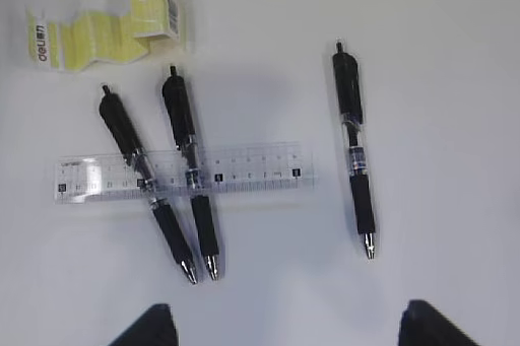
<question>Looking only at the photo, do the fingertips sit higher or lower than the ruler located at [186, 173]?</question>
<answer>lower</answer>
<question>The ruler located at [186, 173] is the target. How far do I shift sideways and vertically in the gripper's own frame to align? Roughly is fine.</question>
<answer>left by 0.06 meters, then down by 0.04 meters</answer>
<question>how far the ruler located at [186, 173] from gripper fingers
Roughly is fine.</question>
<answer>0.22 meters</answer>
